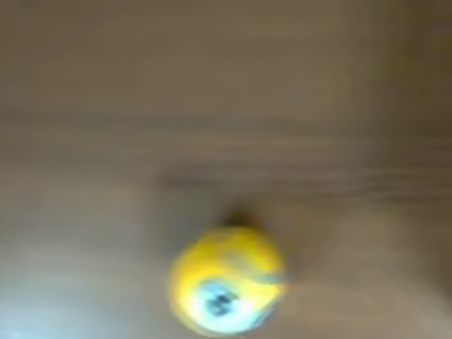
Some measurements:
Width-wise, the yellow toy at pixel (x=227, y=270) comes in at 6.3 centimetres.
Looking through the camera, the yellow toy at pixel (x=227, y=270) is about 29.0 centimetres away.
